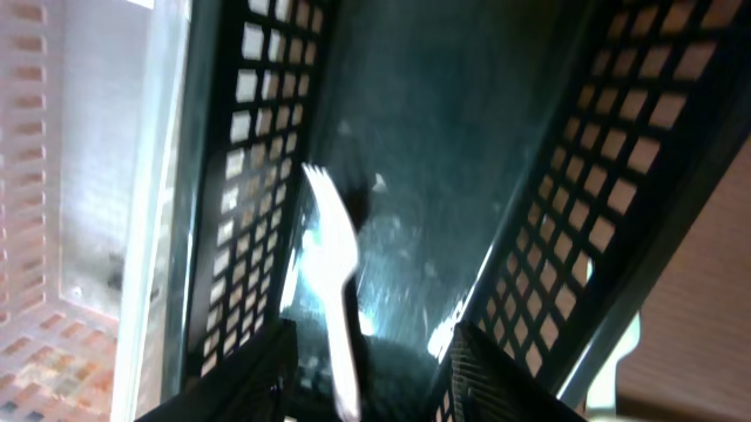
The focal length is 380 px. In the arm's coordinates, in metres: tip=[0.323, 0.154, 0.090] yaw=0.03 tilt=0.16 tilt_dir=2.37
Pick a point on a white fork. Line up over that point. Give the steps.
White fork: at (337, 253)
Going straight down, the gripper lands at: (395, 218)
Offset right in the picture ~ -0.029 m
Offset up in the picture ~ -0.020 m
Picture right, in the arm's axes = (cos(yaw), sin(yaw)) = (cos(0.03), sin(0.03)) = (1.000, 0.030)
Picture up, in the arm's axes = (-sin(yaw), cos(yaw)) = (-0.030, 1.000)
Move = offset right * picture right + offset up * picture up = -0.029 * (1.000, 0.030) + (-0.020) * (-0.030, 1.000) = (-0.028, -0.021) m
Target = tip + move = (0.323, 0.154) + (-0.028, -0.021) = (0.295, 0.133) m
Length of the move = sqrt((-0.028)**2 + (-0.021)**2) = 0.035 m
Lined up before moving (within 0.02 m)? 0.035 >= 0.02, so no
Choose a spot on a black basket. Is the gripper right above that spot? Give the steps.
Black basket: at (637, 109)
Going straight down, the gripper lands at: (395, 218)
Offset right in the picture ~ 0.077 m
Offset up in the picture ~ 0.056 m
Picture right, in the arm's axes = (cos(yaw), sin(yaw)) = (cos(0.03), sin(0.03)) = (1.000, 0.030)
Picture up, in the arm's axes = (-sin(yaw), cos(yaw)) = (-0.030, 1.000)
Move = offset right * picture right + offset up * picture up = 0.077 * (1.000, 0.030) + 0.056 * (-0.030, 1.000) = (0.075, 0.058) m
Target = tip + move = (0.323, 0.154) + (0.075, 0.058) = (0.398, 0.212) m
Length of the move = sqrt(0.075**2 + 0.058**2) = 0.095 m
Lined up (within 0.02 m)? 0.095 >= 0.02, so no
